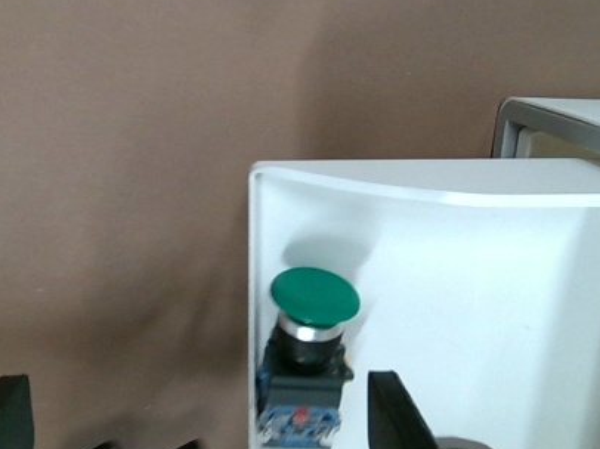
(1) Quick one: depth of the pulled-out drawer at column 588, row 306? A rough figure will do.
Solution: 0.27m
(2) In this picture, how far from the camera is point column 512, row 197? A rough figure will do.
Solution: 0.20m
(3) Point column 296, row 361 is how far from the camera? A rough figure will do.
Solution: 0.25m
